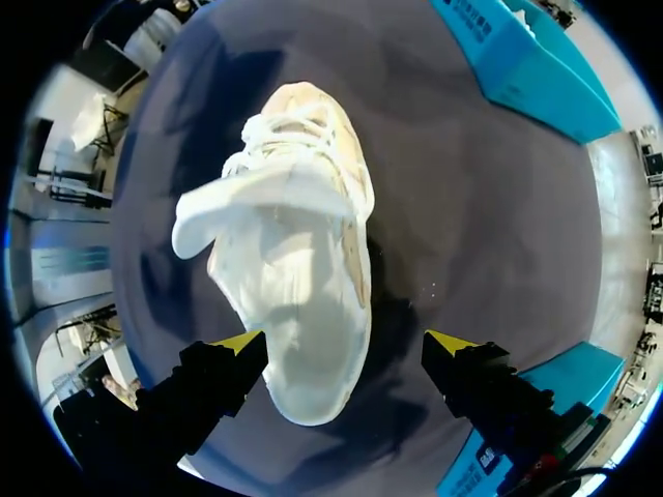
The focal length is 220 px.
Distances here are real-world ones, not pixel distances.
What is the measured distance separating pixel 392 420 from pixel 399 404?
33 millimetres

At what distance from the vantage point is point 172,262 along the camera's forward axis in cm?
22.0

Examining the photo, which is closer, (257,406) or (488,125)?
(488,125)

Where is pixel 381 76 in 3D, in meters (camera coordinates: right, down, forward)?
(0.045, -0.225, 0.205)

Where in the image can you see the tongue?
[253,202]

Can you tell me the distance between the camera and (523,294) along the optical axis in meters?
0.21

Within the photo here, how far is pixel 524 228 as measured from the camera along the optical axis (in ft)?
0.69

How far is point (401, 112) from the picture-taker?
207mm

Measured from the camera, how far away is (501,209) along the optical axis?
8.27 inches

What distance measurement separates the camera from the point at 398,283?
216 mm

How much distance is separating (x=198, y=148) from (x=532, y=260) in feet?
1.53

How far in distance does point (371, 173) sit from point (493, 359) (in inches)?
7.71

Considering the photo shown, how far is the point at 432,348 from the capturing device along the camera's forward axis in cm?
9.7

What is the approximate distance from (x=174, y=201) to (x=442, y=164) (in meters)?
0.33

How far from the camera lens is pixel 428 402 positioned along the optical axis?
22.2 centimetres

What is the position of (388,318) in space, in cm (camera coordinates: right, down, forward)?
(4.5, 6.7, 21.8)
